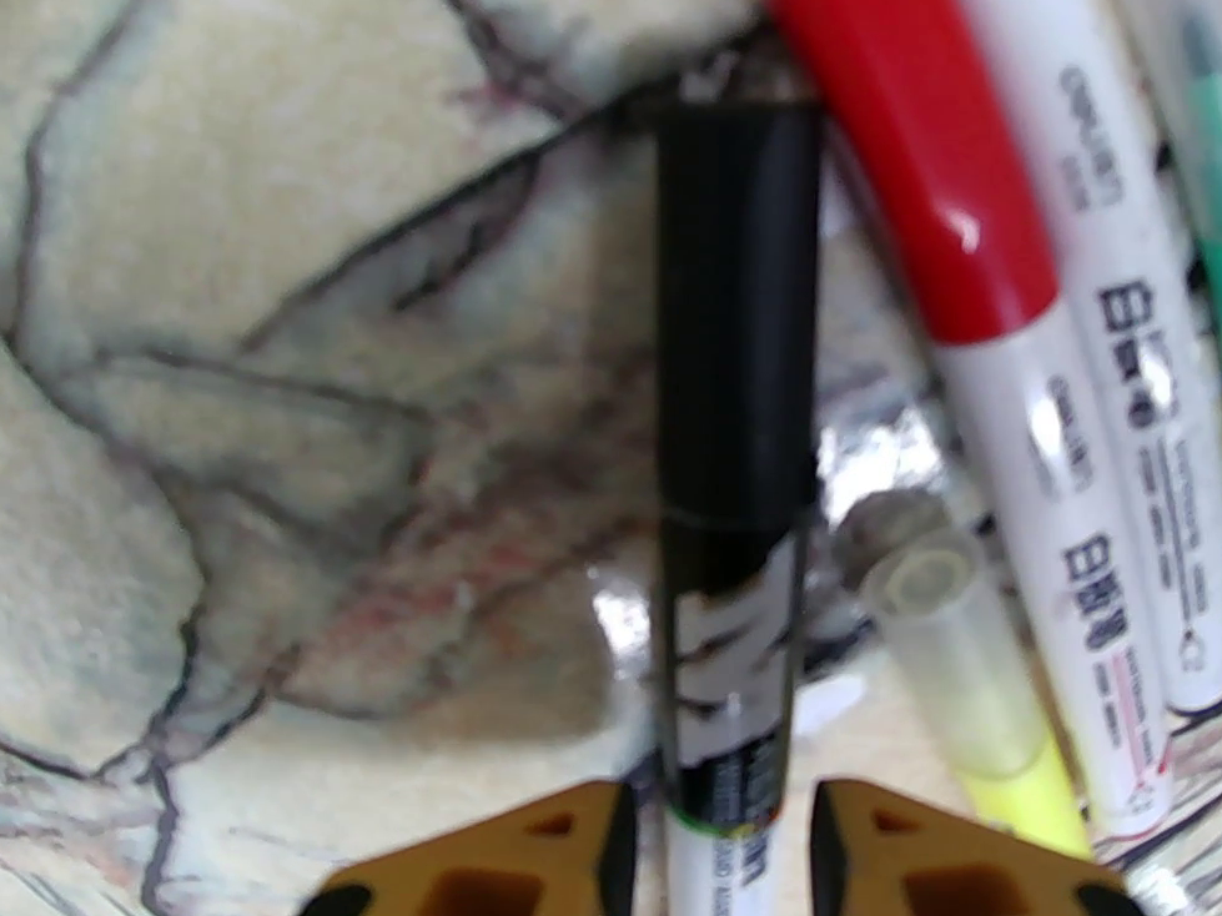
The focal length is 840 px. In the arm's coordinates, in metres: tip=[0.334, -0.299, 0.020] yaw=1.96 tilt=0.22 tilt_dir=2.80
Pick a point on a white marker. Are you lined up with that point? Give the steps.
White marker: pixel (1075, 562)
Going straight down, the gripper lands at: (684, 783)
Gap right in the image: about 0.044 m
Gap up in the image: about 0.028 m
Image right, in the arm's axes = (cos(yaw), sin(yaw)) = (cos(1.96), sin(1.96)) = (-0.379, 0.925)
Image up, in the arm's axes = (-sin(yaw), cos(yaw)) = (-0.925, -0.379)
Move = gap right * image right + gap up * image up = 0.044 * (-0.379, 0.925) + 0.028 * (-0.925, -0.379) = (-0.043, 0.030) m
New position = tip + move = (0.334, -0.299) + (-0.043, 0.030) = (0.291, -0.269) m
Length of the move = sqrt((-0.043)^2 + 0.030^2) = 0.052 m
Lined up (within 0.02 m)? 0.052 >= 0.02, so no
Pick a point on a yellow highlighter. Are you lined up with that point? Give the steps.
Yellow highlighter: pixel (1011, 771)
Going straight down, the gripper lands at: (684, 783)
Gap right in the image: about 0.046 m
Gap up in the image: about -0.007 m
Image right, in the arm's axes = (cos(yaw), sin(yaw)) = (cos(1.96), sin(1.96)) = (-0.379, 0.925)
Image up, in the arm's axes = (-sin(yaw), cos(yaw)) = (-0.925, -0.379)
Move = gap right * image right + gap up * image up = 0.046 * (-0.379, 0.925) + (-0.007) * (-0.925, -0.379) = (-0.011, 0.045) m
New position = tip + move = (0.334, -0.299) + (-0.011, 0.045) = (0.323, -0.254) m
Length of the move = sqrt((-0.011)^2 + 0.045^2) = 0.046 m
Lined up (within 0.02 m)? 0.046 >= 0.02, so no
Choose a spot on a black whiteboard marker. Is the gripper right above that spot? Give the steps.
Black whiteboard marker: pixel (730, 637)
Going straight down, the gripper lands at: (684, 783)
Gap right in the image: about 0.005 m
Gap up in the image: about 0.025 m
Image right, in the arm's axes = (cos(yaw), sin(yaw)) = (cos(1.96), sin(1.96)) = (-0.379, 0.925)
Image up, in the arm's axes = (-sin(yaw), cos(yaw)) = (-0.925, -0.379)
Move = gap right * image right + gap up * image up = 0.005 * (-0.379, 0.925) + 0.025 * (-0.925, -0.379) = (-0.025, -0.005) m
New position = tip + move = (0.334, -0.299) + (-0.025, -0.005) = (0.309, -0.304) m
Length of the move = sqrt((-0.025)^2 + (-0.005)^2) = 0.025 m
Lined up (within 0.02 m)? 0.025 >= 0.02, so no
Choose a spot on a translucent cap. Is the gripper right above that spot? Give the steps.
Translucent cap: pixel (936, 612)
Going straight down, the gripper lands at: (684, 783)
Gap right in the image: about 0.030 m
Gap up in the image: about 0.021 m
Image right, in the arm's axes = (cos(yaw), sin(yaw)) = (cos(1.96), sin(1.96)) = (-0.379, 0.925)
Image up, in the arm's axes = (-sin(yaw), cos(yaw)) = (-0.925, -0.379)
Move = gap right * image right + gap up * image up = 0.030 * (-0.379, 0.925) + 0.021 * (-0.925, -0.379) = (-0.031, 0.020) m
New position = tip + move = (0.334, -0.299) + (-0.031, 0.020) = (0.303, -0.279) m
Length of the move = sqrt((-0.031)^2 + 0.020^2) = 0.037 m
Lined up (within 0.02 m)? 0.037 >= 0.02, so no
